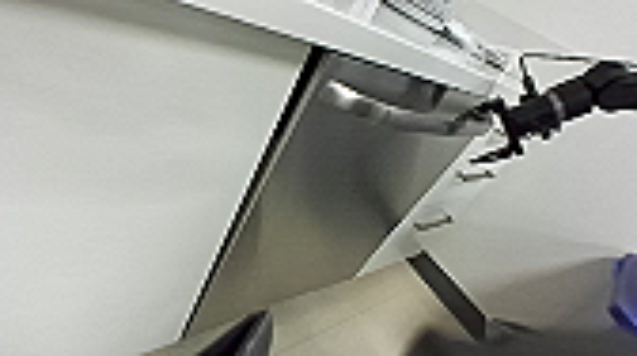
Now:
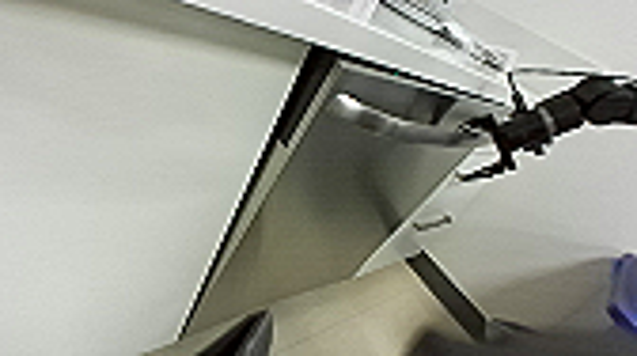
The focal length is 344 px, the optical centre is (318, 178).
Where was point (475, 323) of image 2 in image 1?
[476, 323]
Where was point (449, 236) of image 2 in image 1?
[450, 236]
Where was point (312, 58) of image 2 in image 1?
[313, 60]
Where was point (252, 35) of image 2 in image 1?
[250, 35]
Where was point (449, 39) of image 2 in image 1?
[451, 39]
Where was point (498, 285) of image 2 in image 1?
[499, 285]
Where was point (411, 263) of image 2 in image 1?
[412, 262]
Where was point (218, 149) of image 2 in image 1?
[218, 149]
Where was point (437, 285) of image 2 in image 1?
[438, 285]
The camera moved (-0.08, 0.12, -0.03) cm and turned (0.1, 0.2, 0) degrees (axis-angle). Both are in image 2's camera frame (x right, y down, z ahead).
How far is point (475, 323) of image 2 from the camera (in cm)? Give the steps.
In image 1: (476, 323)
Lens distortion: small
Corrected for the turn = (476, 323) rotated by (-0.1, -0.2, 0) degrees = (475, 323)
Parallax in x = 475 - 475 = 0 px, too small to triangulate
Estimated depth ≈ 139.8 cm
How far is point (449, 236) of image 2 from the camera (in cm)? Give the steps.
In image 1: (450, 236)
Lens distortion: small
Corrected for the turn = (450, 236) rotated by (-0.1, -0.2, 0) degrees = (449, 237)
Parallax in y = 237 - 236 = 1 px, too small to triangulate
Estimated depth ≈ 145.5 cm
